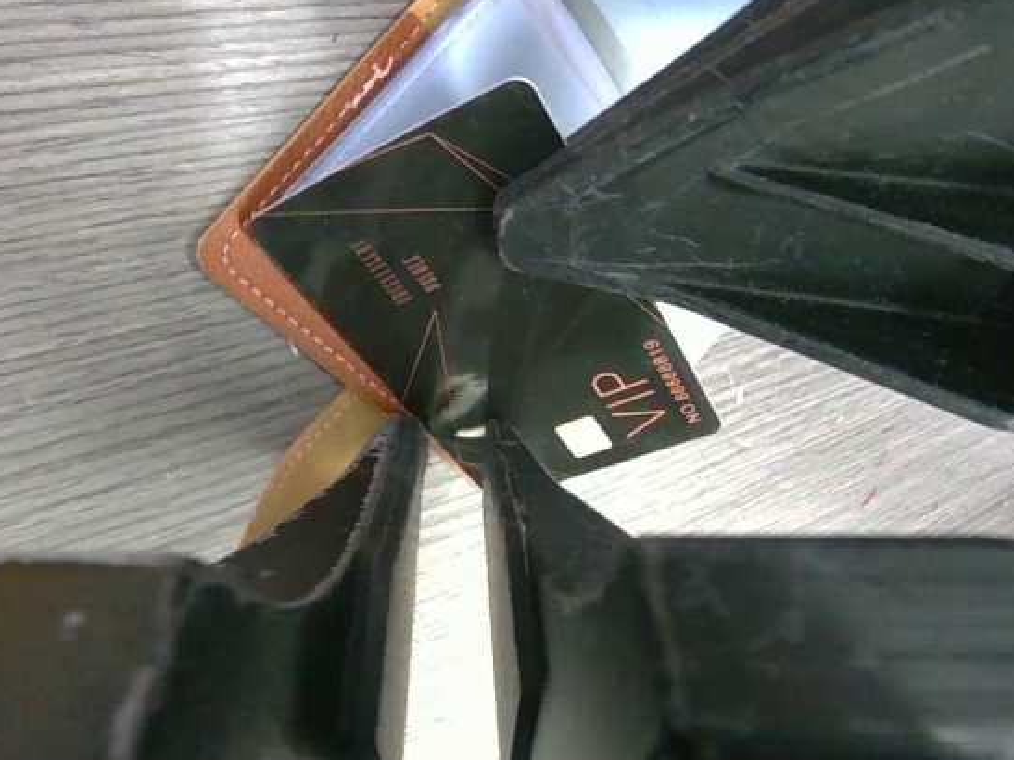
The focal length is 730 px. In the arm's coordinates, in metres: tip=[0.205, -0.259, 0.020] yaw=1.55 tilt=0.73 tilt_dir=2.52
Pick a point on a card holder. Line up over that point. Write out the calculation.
Card holder: at (306, 151)
Spot straight below the gripper: (448, 437)
Gap right in the picture ≈ -0.025 m
Gap up in the picture ≈ 0.056 m
Picture right, in the arm's axes = (cos(yaw), sin(yaw)) = (cos(1.55), sin(1.55)) = (0.021, 1.000)
Picture up, in the arm's axes = (-sin(yaw), cos(yaw)) = (-1.000, 0.021)
Move = gap right * picture right + gap up * picture up = -0.025 * (0.021, 1.000) + 0.056 * (-1.000, 0.021) = (-0.057, -0.024) m
Target = tip + move = (0.205, -0.259) + (-0.057, -0.024) = (0.148, -0.283) m
Length of the move = sqrt((-0.057)^2 + (-0.024)^2) = 0.062 m
Lined up to begin with (within 0.02 m)? 0.062 >= 0.02, so no
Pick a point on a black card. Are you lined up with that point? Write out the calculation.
Black card: at (410, 280)
Spot straight below the gripper: (448, 437)
Gap right in the picture ≈ -0.011 m
Gap up in the picture ≈ 0.035 m
Picture right, in the arm's axes = (cos(yaw), sin(yaw)) = (cos(1.55), sin(1.55)) = (0.021, 1.000)
Picture up, in the arm's axes = (-sin(yaw), cos(yaw)) = (-1.000, 0.021)
Move = gap right * picture right + gap up * picture up = -0.011 * (0.021, 1.000) + 0.035 * (-1.000, 0.021) = (-0.035, -0.010) m
Target = tip + move = (0.205, -0.259) + (-0.035, -0.010) = (0.170, -0.269) m
Length of the move = sqrt((-0.035)^2 + (-0.010)^2) = 0.036 m
Lined up (within 0.02 m)? 0.036 >= 0.02, so no
